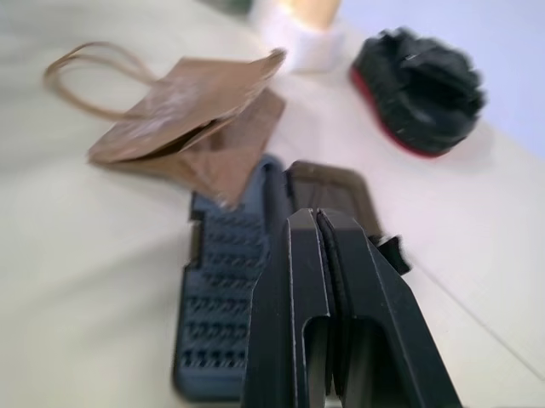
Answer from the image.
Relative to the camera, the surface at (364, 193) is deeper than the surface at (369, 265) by 25.6 centimetres.
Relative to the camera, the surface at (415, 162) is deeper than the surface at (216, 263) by 19.2 centimetres.
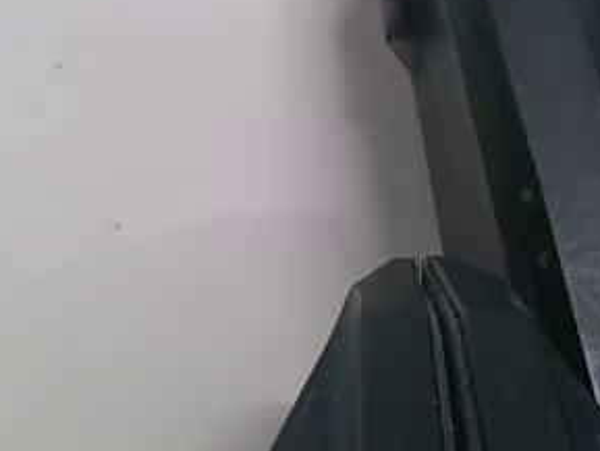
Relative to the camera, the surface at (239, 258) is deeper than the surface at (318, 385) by 5.3 centimetres.
